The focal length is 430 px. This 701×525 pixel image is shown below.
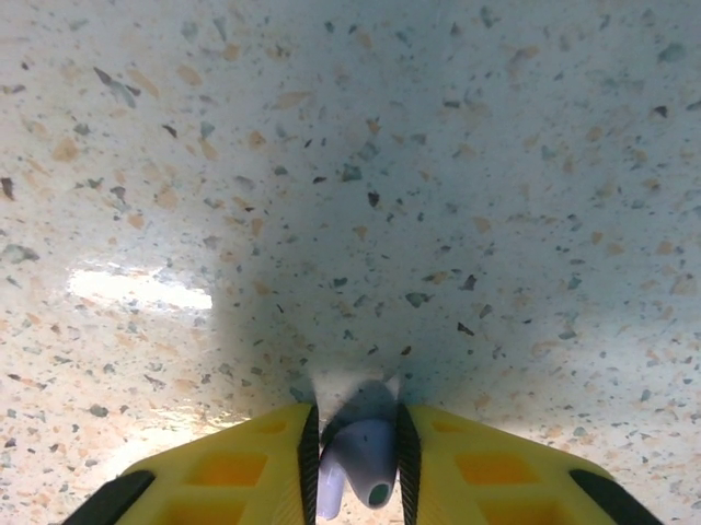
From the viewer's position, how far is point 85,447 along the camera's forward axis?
95 mm

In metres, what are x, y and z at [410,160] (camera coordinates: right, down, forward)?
(0.009, -0.017, 0.069)

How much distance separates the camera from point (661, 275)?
0.079 metres

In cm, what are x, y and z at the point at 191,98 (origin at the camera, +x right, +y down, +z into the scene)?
(-2.4, -2.5, 6.4)

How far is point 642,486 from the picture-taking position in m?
0.105

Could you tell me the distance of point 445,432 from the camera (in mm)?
75

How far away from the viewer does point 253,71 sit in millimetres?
63

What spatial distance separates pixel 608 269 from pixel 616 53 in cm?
3.7

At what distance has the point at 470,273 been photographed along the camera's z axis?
0.078 m

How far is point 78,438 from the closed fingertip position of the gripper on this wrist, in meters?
0.062

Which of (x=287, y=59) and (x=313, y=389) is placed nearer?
(x=287, y=59)

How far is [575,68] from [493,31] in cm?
1.4

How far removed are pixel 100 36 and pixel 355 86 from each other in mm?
37

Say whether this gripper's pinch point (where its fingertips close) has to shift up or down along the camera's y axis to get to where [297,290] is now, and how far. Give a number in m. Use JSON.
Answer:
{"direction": "up", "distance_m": 0.030}

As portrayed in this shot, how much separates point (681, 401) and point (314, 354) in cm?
8.1

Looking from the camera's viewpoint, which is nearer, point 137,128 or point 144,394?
point 137,128

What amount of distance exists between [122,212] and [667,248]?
0.096 metres

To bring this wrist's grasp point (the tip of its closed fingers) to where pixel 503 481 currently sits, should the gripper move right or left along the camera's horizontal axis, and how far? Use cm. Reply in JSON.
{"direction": "right", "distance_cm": 2.3}

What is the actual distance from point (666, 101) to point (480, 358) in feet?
0.177

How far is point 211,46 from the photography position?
0.201 feet

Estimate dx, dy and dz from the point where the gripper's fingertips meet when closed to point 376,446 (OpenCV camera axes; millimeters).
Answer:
(4, 2, -5)

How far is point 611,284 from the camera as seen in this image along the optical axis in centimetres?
8.0

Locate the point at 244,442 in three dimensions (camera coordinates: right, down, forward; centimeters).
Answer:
(-1.8, 2.9, 7.2)

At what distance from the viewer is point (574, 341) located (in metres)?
0.085
